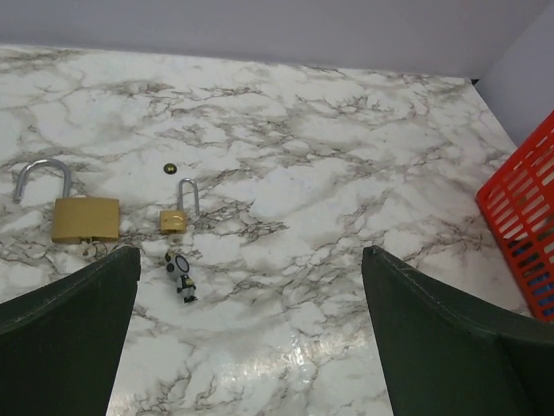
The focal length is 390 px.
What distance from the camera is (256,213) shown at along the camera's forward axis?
1.687 feet

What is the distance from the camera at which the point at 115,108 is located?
20.98 inches

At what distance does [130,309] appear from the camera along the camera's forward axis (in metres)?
0.140

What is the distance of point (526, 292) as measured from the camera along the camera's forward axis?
57.1 cm

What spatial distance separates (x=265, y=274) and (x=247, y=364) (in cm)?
10.6

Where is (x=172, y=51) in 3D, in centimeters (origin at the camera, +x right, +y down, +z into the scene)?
(-17.0, -25.5, 62.9)

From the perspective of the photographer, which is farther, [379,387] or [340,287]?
[340,287]

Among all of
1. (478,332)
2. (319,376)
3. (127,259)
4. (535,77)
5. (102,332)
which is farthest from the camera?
(535,77)

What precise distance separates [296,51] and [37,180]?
0.477 m

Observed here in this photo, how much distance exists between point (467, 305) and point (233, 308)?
0.370 metres

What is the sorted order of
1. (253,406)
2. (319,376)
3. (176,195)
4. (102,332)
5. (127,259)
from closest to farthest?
(102,332) < (127,259) < (253,406) < (319,376) < (176,195)

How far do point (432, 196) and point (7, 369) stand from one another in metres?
0.645

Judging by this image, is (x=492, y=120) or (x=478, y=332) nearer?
(x=478, y=332)

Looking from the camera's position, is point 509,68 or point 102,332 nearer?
point 102,332

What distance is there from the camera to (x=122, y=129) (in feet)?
1.699

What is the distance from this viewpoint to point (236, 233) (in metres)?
0.489

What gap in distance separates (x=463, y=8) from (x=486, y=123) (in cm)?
23.1

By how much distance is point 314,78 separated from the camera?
0.712 m

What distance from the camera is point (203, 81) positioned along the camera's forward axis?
0.616 meters

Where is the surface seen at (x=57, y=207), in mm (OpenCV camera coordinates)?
(-240, -1, 419)

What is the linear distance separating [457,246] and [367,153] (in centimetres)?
19.9

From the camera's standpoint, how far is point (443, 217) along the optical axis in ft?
2.035

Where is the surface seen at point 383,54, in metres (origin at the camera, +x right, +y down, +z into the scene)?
(0.209, -0.301, 0.768)
